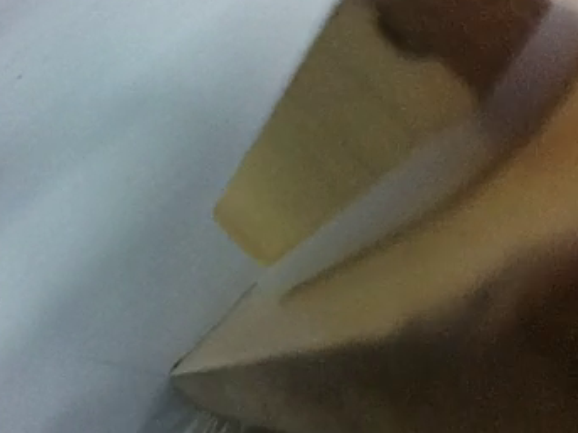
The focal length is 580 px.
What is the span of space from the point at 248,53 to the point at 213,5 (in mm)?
15

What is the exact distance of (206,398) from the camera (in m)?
0.103

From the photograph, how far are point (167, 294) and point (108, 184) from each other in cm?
2.5

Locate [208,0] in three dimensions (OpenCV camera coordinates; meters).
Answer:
(-0.018, -0.051, 0.129)

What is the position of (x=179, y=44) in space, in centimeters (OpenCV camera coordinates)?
(-2.4, -3.8, 12.4)

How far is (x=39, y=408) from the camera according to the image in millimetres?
95

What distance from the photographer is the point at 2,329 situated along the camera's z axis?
0.316ft

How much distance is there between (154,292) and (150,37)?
0.186ft

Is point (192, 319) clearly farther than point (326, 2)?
No

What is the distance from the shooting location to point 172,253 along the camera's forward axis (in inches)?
4.34

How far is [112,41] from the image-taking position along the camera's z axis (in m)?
0.119

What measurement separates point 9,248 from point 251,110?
0.059m

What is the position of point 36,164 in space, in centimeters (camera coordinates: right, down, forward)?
(-5.0, -1.1, 10.7)

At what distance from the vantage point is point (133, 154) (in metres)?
0.114

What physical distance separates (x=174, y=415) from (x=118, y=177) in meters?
0.048

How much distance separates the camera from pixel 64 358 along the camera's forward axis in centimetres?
9.9

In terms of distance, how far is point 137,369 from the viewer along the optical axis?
0.335 ft

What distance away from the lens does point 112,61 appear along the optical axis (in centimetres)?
11.8

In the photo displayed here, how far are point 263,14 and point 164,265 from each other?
0.065 metres
